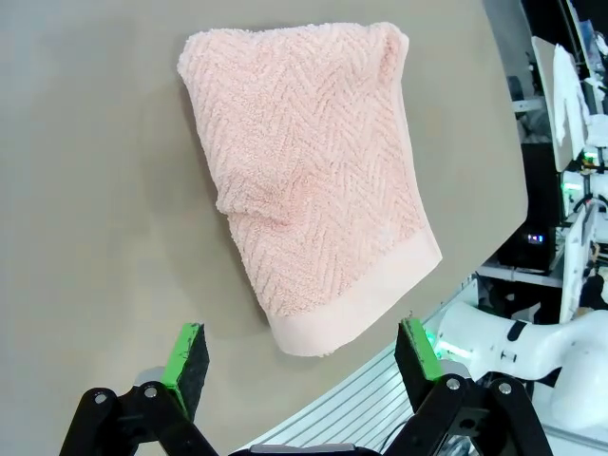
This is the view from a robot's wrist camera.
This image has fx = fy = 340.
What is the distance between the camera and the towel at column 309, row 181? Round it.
10 inches.

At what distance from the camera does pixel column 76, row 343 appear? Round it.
8 inches.

